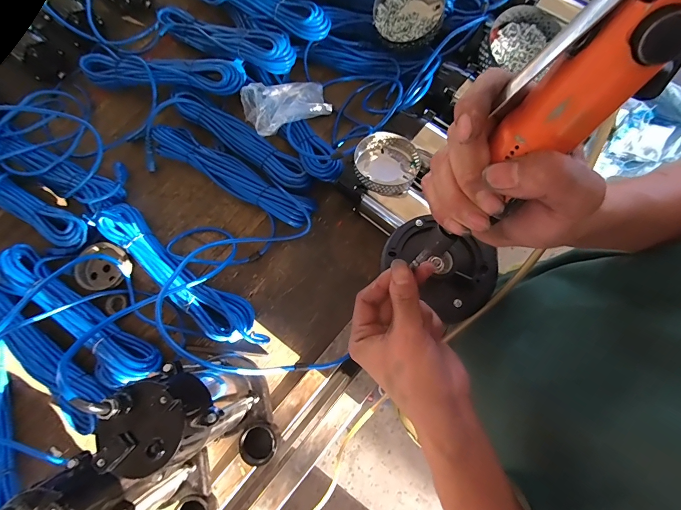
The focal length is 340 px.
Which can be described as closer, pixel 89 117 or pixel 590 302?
pixel 590 302

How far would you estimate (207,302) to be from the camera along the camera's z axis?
1.890 ft

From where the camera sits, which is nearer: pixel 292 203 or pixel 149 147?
pixel 292 203

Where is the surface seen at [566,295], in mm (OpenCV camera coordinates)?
(222, 40, 333)

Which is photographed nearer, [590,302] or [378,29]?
[590,302]

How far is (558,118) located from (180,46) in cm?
91.1

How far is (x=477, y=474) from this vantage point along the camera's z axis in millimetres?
256

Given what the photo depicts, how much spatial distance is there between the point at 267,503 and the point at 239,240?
0.429 m

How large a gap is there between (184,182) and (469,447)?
666mm

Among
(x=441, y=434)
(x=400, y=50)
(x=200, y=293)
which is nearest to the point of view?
(x=441, y=434)

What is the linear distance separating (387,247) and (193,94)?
57.6 centimetres

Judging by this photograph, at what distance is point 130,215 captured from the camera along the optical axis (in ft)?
2.074

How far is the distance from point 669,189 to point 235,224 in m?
0.615

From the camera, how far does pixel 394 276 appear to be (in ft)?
0.894

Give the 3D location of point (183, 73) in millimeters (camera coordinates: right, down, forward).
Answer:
(-311, -359, 669)

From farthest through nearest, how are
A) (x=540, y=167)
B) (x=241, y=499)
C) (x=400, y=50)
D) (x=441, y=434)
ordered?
(x=241, y=499)
(x=400, y=50)
(x=441, y=434)
(x=540, y=167)

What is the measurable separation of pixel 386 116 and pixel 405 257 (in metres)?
0.360

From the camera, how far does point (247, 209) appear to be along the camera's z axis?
0.674 meters

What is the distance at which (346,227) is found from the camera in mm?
641

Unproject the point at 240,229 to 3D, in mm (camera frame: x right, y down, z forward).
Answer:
(-196, -50, 665)

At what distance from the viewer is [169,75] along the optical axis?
0.675 meters

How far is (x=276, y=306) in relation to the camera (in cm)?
61.3

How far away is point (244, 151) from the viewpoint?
0.662 meters
